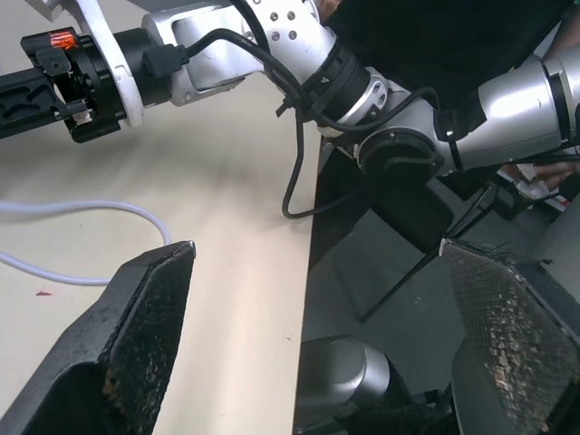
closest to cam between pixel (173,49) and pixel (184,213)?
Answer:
pixel (173,49)
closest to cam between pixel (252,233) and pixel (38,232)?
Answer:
pixel (38,232)
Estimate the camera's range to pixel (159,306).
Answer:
0.076 m
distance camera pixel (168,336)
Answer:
0.080 m
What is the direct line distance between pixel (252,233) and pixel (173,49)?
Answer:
0.160 m
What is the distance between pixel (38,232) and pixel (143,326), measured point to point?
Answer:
0.206 m
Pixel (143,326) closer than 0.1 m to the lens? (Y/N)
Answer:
Y
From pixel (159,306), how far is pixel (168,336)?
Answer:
0.009 m
